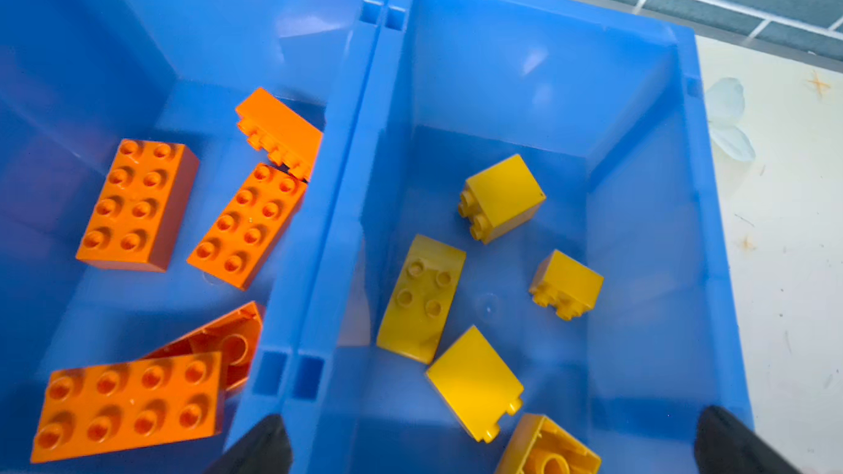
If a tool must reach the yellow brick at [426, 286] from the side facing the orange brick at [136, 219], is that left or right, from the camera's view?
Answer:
Left.
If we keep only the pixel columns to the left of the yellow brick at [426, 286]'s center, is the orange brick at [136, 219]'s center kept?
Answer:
Yes.
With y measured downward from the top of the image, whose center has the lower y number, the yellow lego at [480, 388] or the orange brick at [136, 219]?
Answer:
The orange brick.
